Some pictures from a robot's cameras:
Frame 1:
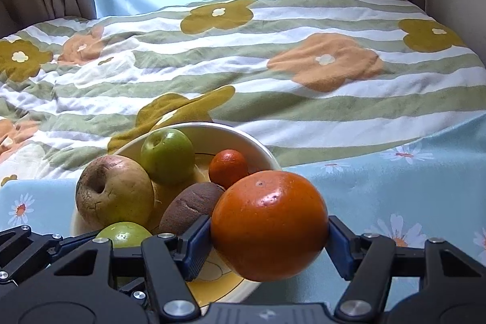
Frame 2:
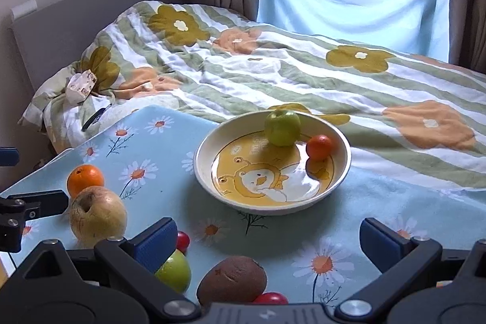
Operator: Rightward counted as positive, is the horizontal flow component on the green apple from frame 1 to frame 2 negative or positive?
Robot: Positive.
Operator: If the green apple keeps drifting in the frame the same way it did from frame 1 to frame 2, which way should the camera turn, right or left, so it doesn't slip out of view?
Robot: Right.
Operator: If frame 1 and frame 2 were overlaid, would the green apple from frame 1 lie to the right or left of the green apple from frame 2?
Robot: Left.
